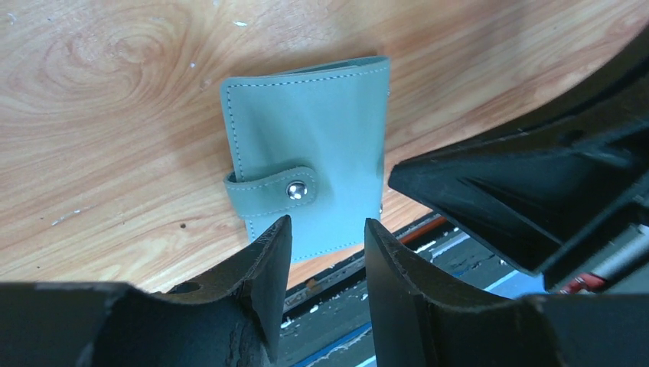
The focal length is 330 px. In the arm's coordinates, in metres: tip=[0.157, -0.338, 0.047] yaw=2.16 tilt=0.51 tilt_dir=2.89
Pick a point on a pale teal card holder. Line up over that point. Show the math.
Pale teal card holder: pixel (304, 114)
Spot straight below the gripper: (313, 203)
Gap right in the image ≈ -0.002 m
Gap up in the image ≈ 0.045 m
Image right, in the arm's axes = (cos(yaw), sin(yaw)) = (cos(2.16), sin(2.16)) = (-0.556, 0.831)
Image up, in the arm's axes = (-sin(yaw), cos(yaw)) = (-0.831, -0.556)
Move = gap right * image right + gap up * image up = -0.002 * (-0.556, 0.831) + 0.045 * (-0.831, -0.556) = (-0.036, -0.027) m
New position = tip + move = (0.157, -0.338) + (-0.036, -0.027) = (0.121, -0.365) m
Distance to move = sqrt((-0.036)^2 + (-0.027)^2) = 0.045 m
Already lined up (within 0.02 m)? 0.045 >= 0.02, so no
